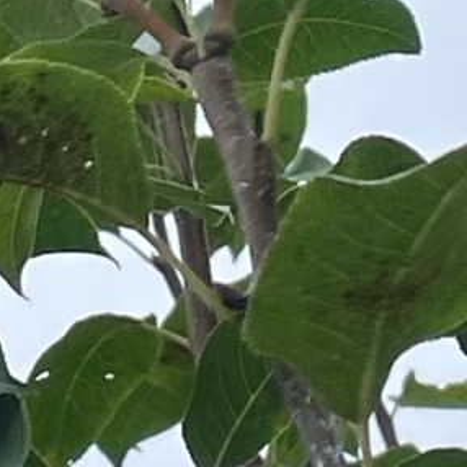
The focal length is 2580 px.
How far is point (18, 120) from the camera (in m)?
0.652
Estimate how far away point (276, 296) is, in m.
0.613
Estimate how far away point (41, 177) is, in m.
0.671
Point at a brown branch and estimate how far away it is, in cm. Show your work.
Location: (260, 229)
Opposite edges: (214, 56), (325, 464)
Size in the image = sqrt((325 - 214)**2 + (464 - 56)**2) = 423 px
True size ~ 10.4 cm
Distance from the camera = focal length * true size / size in the image = 2580 * 10.4 / 423 = 63.4 cm
